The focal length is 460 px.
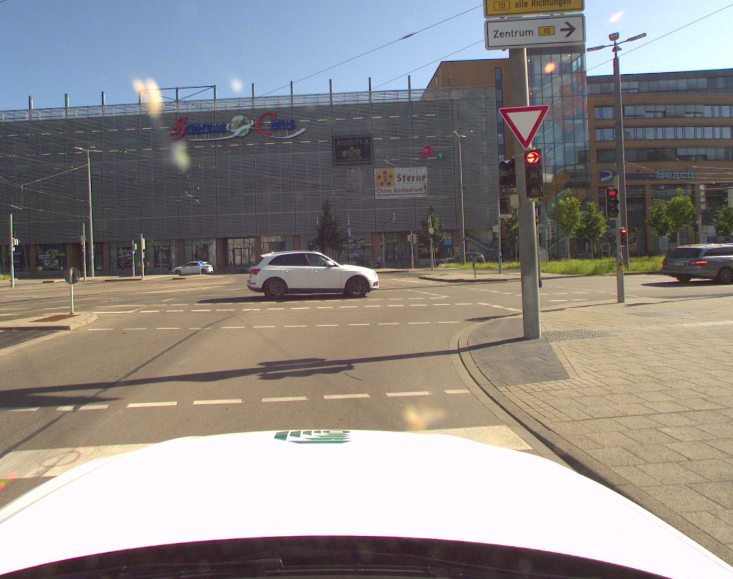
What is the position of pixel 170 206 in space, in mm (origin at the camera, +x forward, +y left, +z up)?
(60300, 27161, 11248)

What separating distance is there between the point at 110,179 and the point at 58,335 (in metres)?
60.7

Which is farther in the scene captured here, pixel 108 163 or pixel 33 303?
pixel 108 163

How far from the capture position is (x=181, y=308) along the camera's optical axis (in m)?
13.0

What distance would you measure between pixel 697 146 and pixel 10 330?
86445 millimetres

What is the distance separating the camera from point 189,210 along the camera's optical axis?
6057cm

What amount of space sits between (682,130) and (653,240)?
1723 cm

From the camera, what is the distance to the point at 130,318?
35.4 ft

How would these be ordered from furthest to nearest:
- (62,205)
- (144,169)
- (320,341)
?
(144,169), (62,205), (320,341)

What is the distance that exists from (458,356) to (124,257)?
63950mm

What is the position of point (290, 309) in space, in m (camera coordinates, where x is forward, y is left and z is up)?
(12.73, 2.17, -0.54)

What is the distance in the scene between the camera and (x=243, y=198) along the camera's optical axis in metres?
60.8

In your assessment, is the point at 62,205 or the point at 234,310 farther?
the point at 62,205

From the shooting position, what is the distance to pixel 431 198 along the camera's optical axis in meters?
62.9

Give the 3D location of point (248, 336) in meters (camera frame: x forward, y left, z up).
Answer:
(8.73, 2.30, -0.89)

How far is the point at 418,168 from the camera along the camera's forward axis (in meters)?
62.4

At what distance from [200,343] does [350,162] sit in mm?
56253

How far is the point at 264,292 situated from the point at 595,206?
178 feet

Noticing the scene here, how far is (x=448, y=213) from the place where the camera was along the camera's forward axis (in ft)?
207

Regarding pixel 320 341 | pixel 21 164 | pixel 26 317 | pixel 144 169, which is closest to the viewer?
pixel 320 341

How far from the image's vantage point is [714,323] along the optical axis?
9.21 m

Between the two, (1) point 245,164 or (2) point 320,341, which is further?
(1) point 245,164

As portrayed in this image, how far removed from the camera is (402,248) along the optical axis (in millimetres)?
65681
